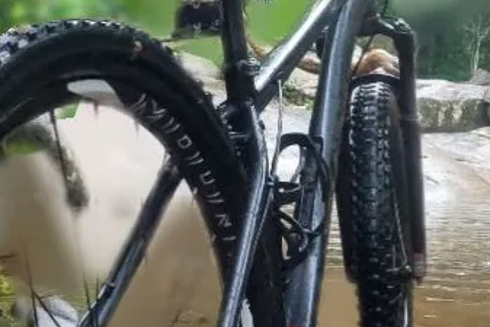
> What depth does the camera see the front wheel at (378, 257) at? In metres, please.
1.81 m
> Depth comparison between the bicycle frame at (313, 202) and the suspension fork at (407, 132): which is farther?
the suspension fork
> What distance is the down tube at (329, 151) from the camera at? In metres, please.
1.60 m
